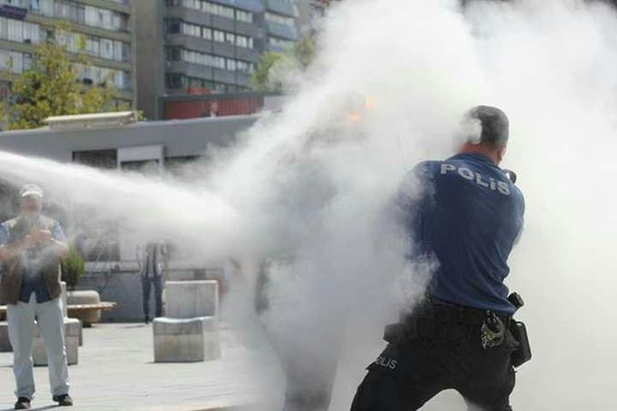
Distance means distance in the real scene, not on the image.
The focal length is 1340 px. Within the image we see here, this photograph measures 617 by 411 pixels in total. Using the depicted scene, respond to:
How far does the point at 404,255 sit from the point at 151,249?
54.7 feet

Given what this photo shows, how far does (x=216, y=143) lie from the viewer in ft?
75.7

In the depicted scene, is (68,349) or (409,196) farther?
(68,349)

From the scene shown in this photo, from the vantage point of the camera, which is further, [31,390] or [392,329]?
[31,390]

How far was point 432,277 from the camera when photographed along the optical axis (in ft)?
19.2

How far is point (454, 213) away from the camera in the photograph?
575 centimetres

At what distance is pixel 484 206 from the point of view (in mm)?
5805

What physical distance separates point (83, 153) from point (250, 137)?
1804 cm

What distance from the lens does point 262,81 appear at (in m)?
61.0

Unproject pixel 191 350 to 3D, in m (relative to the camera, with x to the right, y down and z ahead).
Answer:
(-1.24, 1.54, 14.27)

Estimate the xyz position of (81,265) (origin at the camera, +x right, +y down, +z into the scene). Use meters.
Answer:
(-4.07, 1.07, 24.02)

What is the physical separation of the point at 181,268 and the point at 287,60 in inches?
485

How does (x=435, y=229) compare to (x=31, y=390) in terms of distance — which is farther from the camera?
(x=31, y=390)

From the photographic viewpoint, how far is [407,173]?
613 cm

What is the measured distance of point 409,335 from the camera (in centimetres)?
566

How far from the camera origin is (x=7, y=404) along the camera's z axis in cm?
1061

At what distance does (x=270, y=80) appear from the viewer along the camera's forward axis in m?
8.73

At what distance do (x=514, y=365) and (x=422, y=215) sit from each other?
765 millimetres

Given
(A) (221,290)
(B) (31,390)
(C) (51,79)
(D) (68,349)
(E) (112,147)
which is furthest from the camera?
(C) (51,79)

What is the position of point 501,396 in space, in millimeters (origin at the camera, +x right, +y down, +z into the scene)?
(819, 813, 5699)

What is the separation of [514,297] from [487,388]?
63 centimetres

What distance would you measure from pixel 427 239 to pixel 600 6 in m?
4.43

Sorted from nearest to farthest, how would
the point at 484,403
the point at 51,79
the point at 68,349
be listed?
the point at 484,403 → the point at 68,349 → the point at 51,79
